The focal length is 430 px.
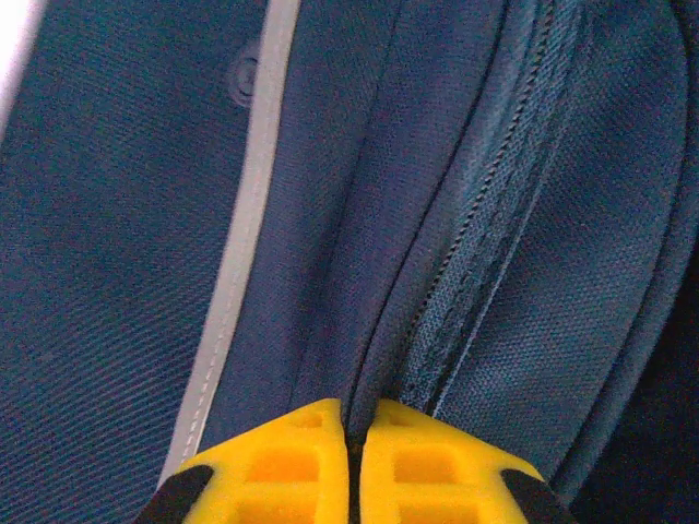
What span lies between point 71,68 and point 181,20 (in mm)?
36

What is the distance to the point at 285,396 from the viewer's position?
10.8 cm

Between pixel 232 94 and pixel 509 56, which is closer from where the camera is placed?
pixel 509 56

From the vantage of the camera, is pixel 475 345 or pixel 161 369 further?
pixel 161 369

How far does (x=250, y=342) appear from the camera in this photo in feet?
0.37

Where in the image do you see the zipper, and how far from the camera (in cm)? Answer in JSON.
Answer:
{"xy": [482, 251], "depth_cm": 8.1}

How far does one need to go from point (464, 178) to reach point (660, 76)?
0.06 meters

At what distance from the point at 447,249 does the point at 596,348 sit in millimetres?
42

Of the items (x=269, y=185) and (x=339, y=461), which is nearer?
(x=339, y=461)

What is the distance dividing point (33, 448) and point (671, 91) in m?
0.18

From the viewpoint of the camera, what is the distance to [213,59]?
116 millimetres

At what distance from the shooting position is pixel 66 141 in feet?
0.40

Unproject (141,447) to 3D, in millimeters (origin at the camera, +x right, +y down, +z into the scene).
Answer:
(-57, 50, 116)

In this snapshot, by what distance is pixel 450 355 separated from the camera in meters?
0.09

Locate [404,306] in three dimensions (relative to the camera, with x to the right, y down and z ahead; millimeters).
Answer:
(10, 8, 77)

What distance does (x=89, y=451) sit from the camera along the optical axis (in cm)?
11.5

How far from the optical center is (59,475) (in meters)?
0.11

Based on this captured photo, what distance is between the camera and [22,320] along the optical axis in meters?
0.12
